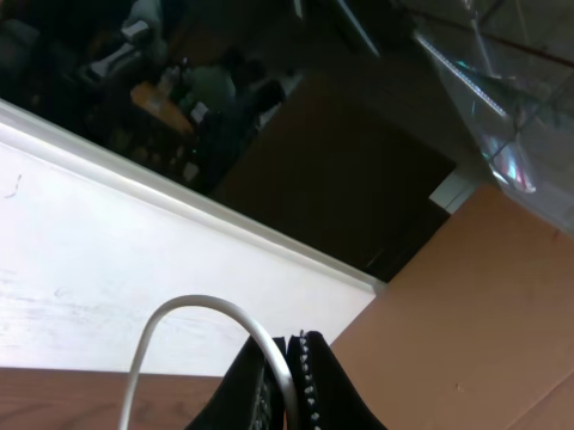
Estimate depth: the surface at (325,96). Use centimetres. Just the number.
83.2
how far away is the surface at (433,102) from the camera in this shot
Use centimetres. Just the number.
107.1
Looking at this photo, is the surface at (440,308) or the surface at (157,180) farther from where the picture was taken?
surface at (440,308)
